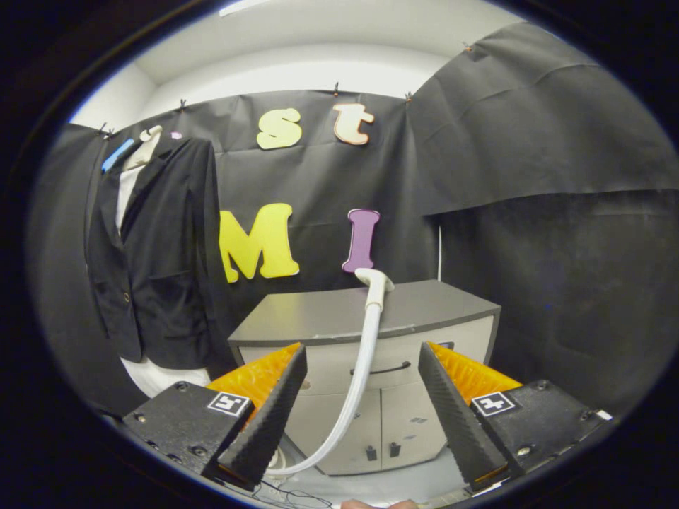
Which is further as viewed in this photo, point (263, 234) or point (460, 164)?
point (263, 234)

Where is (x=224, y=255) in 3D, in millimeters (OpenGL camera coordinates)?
(-439, -3, -788)

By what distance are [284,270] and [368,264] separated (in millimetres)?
341

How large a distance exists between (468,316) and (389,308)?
16.7cm

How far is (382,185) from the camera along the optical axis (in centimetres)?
90.4

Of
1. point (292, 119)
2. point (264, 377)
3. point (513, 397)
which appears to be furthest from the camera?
point (292, 119)

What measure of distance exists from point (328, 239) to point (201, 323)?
23.64 inches

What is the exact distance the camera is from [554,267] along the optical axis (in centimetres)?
38.3

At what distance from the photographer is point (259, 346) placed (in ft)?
1.140

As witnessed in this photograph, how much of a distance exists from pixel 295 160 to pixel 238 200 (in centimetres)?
29.3

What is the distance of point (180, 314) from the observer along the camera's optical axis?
1.190ft

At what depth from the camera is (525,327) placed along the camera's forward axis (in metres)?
0.466

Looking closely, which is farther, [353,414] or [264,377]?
[353,414]

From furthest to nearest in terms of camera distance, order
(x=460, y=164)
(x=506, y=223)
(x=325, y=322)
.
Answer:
(x=460, y=164) → (x=506, y=223) → (x=325, y=322)

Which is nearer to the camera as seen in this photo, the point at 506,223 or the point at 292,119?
the point at 506,223

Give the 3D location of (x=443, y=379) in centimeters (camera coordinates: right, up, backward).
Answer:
(5.0, -7.3, -8.8)

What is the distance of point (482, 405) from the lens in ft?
0.185

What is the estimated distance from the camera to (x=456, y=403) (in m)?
0.067

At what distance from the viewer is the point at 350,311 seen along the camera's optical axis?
472mm

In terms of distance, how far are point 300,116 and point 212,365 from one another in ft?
3.549

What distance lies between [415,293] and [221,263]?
0.472 m

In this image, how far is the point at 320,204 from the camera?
0.875 meters

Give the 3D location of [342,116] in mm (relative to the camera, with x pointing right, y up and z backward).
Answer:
(-9, 711, -843)
